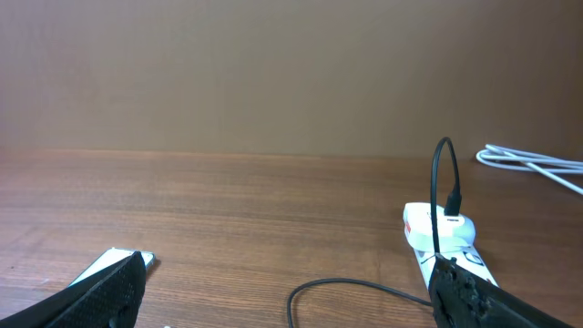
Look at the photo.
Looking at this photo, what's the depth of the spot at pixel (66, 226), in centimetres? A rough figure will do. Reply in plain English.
The spot at pixel (66, 226) has a depth from the camera of 43 centimetres.
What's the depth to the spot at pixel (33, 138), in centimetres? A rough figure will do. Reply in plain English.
The camera is separated from the spot at pixel (33, 138) by 71 centimetres.
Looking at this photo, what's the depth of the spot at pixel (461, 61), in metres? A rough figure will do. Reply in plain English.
In this image, the depth of the spot at pixel (461, 61) is roughly 0.53 metres.
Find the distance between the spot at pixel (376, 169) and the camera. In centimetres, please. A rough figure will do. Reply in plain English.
The depth of the spot at pixel (376, 169) is 57 centimetres.
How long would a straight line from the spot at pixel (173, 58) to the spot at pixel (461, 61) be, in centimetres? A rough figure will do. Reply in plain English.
The direct distance between the spot at pixel (173, 58) and the spot at pixel (461, 61) works out to 54 centimetres.
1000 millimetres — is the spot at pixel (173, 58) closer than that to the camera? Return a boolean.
True
